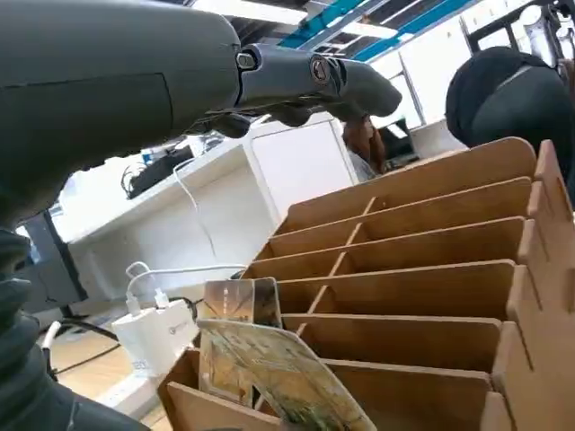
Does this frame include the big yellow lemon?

no

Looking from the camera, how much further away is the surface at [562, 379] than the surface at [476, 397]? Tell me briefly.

By about 2.6 centimetres.

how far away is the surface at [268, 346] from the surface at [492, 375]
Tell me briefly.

Looks like 6.9 centimetres.

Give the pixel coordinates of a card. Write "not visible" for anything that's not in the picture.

[238, 309]

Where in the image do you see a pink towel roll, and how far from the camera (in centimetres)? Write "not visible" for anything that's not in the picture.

not visible

